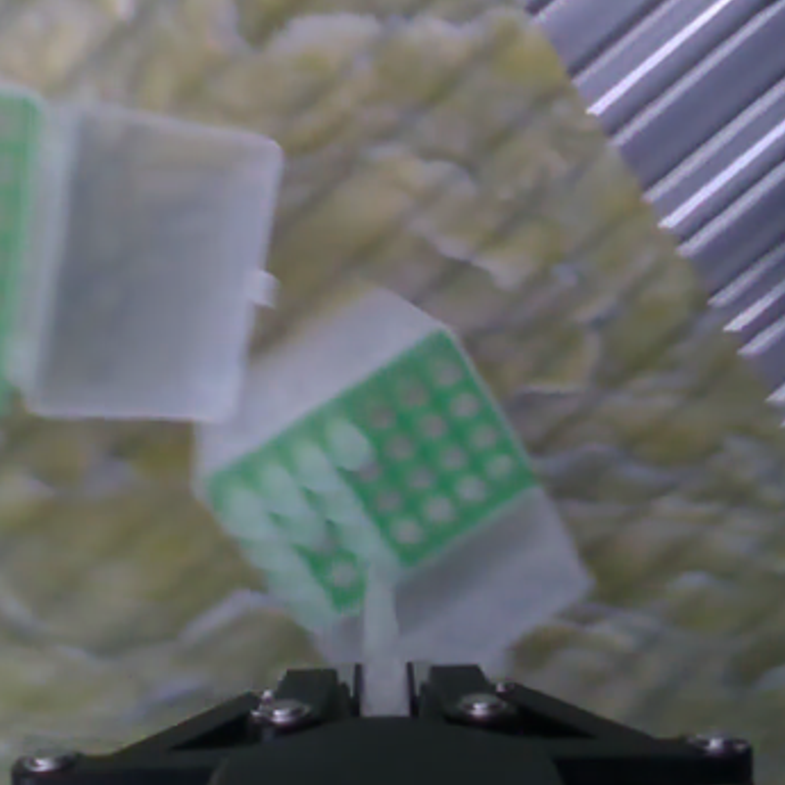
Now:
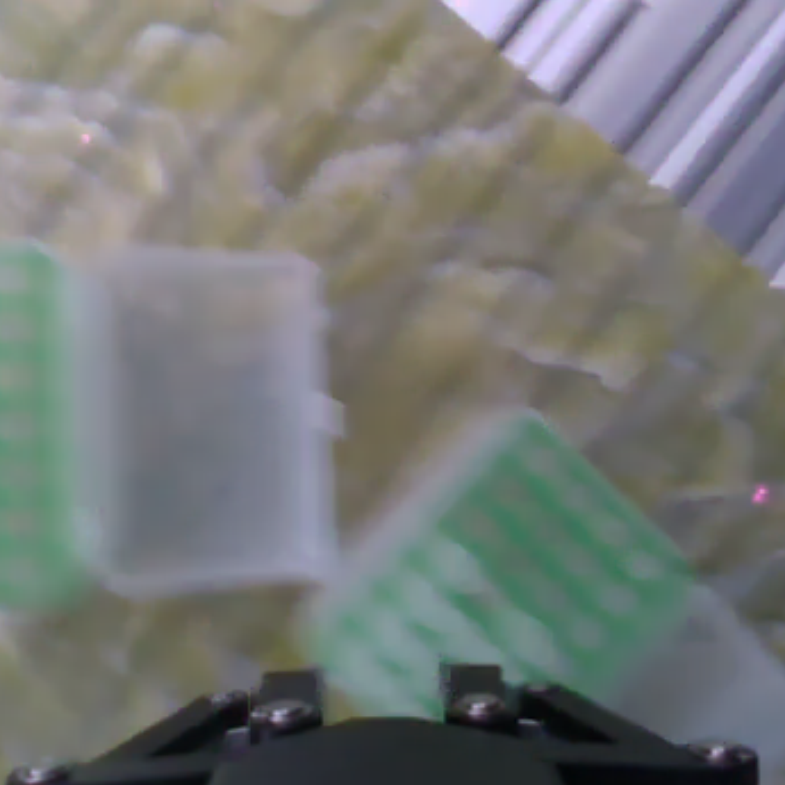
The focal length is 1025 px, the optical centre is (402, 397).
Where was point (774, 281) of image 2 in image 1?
[665, 220]
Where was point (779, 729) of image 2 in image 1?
[561, 597]
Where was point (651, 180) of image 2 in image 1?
[589, 109]
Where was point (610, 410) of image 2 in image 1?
[494, 303]
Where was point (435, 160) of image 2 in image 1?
[401, 43]
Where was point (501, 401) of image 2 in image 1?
[403, 276]
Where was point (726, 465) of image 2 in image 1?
[573, 368]
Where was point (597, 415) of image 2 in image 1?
[481, 305]
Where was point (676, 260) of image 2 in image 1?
[586, 183]
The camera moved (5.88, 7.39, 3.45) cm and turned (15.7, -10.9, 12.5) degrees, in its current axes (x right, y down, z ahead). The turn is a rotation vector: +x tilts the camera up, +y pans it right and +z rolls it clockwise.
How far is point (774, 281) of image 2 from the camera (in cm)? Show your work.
Match in image 1: (665, 220)
Lens distortion: small
Corrected for the turn = (665, 220) rotated by (-15.7, 10.9, -12.5) degrees = (862, 422)
Disparity in y = 422 - 281 = 141 px
Pixels from centre = 422 - 397 = 25 px
Depth = (focal length * move down - pixels from centre * move ahead) / disparity = (1025 * 7.39 - 25 * 3.45) / 141 = (7574.75 - 86.25) / 141 = 7488.5 / 141 = 53.1 cm
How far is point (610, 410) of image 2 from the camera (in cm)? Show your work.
Match in image 1: (494, 303)
Lens distortion: small
Corrected for the turn = (494, 303) rotated by (-15.7, 10.9, -12.5) degrees = (706, 546)
Disparity in y = 546 - 410 = 136 px
Pixels from centre = 546 - 397 = 149 px
Depth = (focal length * move down - pixels from centre * move ahead) / disparity = (1025 * 7.39 - 149 * 3.45) / 136 = (7574.75 - 514.05) / 136 = 7060.7 / 136 = 51.9 cm
